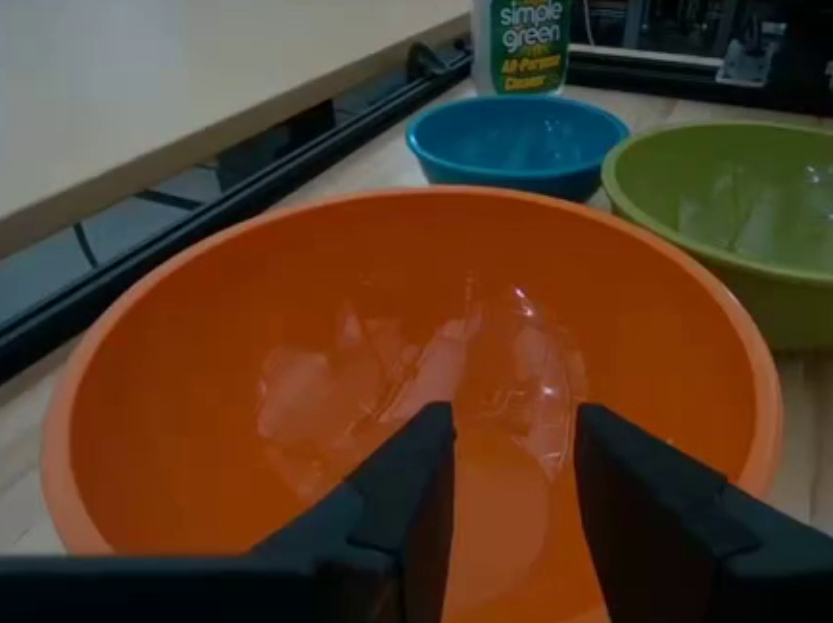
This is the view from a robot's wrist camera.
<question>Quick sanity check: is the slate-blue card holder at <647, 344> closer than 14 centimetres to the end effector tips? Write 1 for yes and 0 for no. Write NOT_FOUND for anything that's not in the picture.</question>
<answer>NOT_FOUND</answer>
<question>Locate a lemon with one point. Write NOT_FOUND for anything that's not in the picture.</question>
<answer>NOT_FOUND</answer>
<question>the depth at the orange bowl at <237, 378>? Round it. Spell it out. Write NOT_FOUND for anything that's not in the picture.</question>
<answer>Twenty-six centimetres.</answer>
